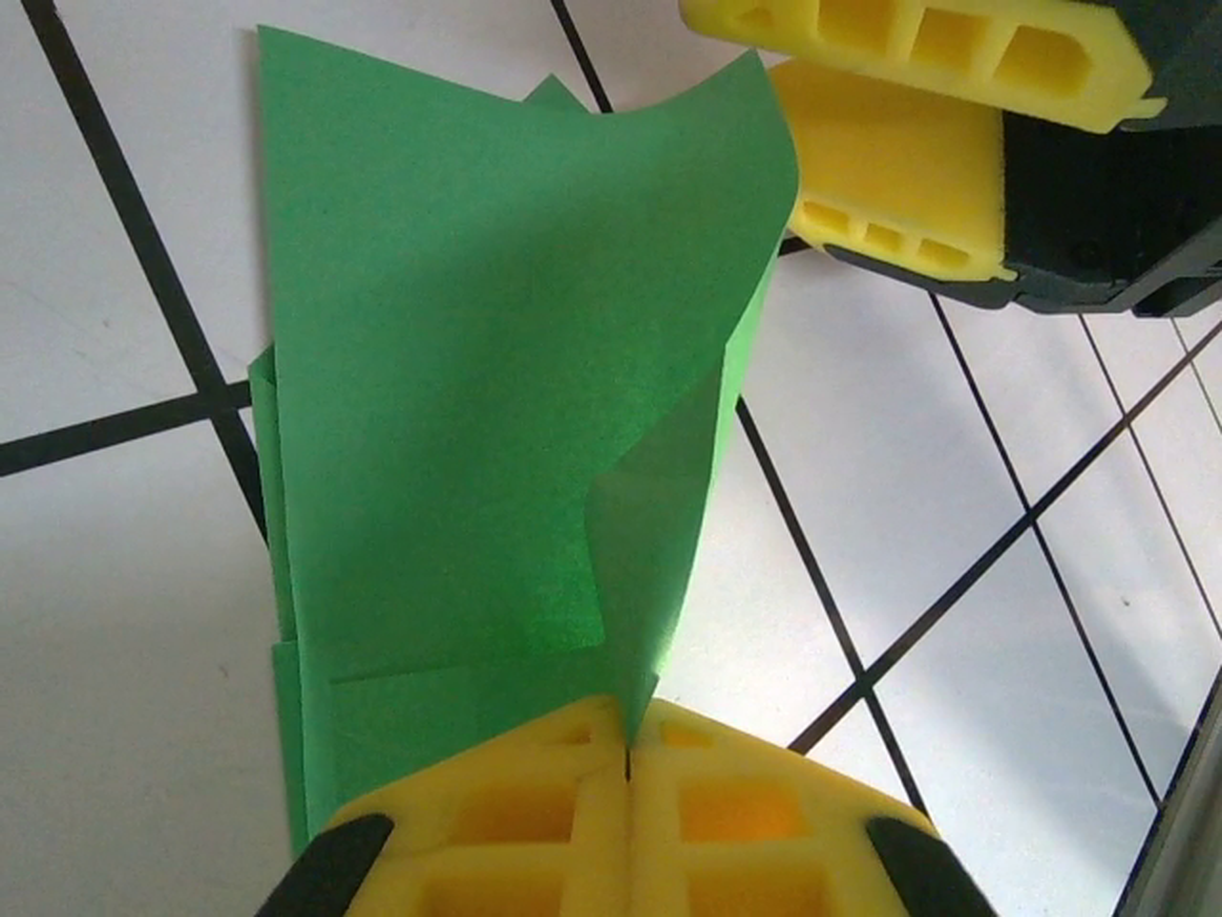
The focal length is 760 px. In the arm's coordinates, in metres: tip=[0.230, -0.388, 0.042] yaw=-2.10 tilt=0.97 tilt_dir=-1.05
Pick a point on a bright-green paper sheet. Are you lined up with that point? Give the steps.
Bright-green paper sheet: pixel (520, 287)
Spot straight below the gripper: (497, 735)
Error right in the picture ≈ -0.004 m
Error up in the picture ≈ 0.074 m
Picture right, in the arm's axes = (cos(yaw), sin(yaw)) = (cos(-2.10), sin(-2.10)) = (-0.505, -0.863)
Picture up, in the arm's axes = (-sin(yaw), cos(yaw)) = (0.863, -0.505)
Move = error right × picture right + error up × picture up = -0.004 × (-0.505, -0.863) + 0.074 × (0.863, -0.505) = (0.066, -0.034) m
Target = tip + move = (0.230, -0.388) + (0.066, -0.034) = (0.296, -0.422) m
Length of the move = √(0.066² + (-0.034)²) = 0.074 m
Lined up (within 0.02 m)? 0.074 ≥ 0.02, so no
